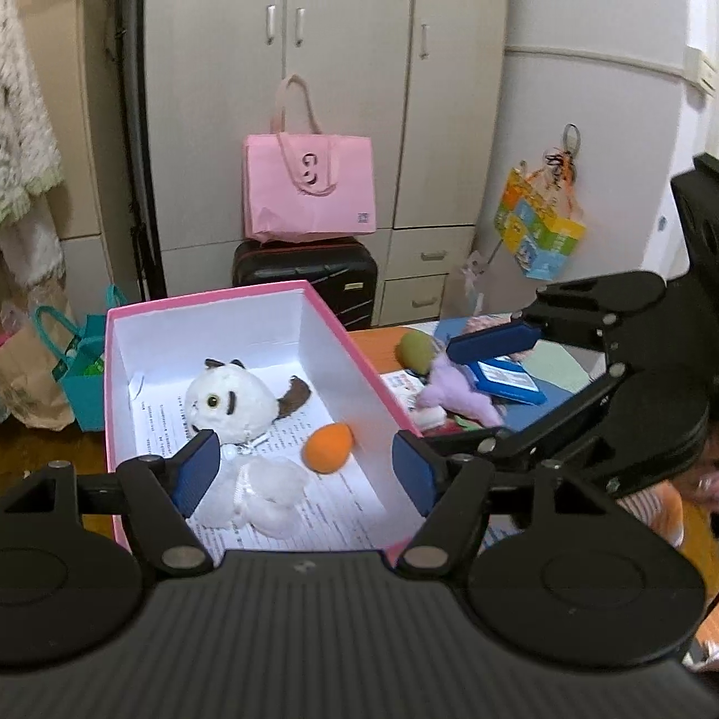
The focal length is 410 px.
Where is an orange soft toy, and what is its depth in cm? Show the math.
Pixel: (326, 450)
Opposite edges: (316, 471), (340, 423)
Span in pixels = √((340 − 316)² + (471 − 423)²) = 54 px
Real span ≈ 4.9 cm
Depth = focal length × real span / span in pixels = 410 × 4.9 / 54 = 37.2 cm
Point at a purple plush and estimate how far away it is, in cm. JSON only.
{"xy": [449, 387], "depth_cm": 40.8}
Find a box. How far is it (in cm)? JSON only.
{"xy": [280, 328], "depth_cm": 44.6}
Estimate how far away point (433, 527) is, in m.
0.07
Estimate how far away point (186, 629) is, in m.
0.04
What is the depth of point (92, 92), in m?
0.86
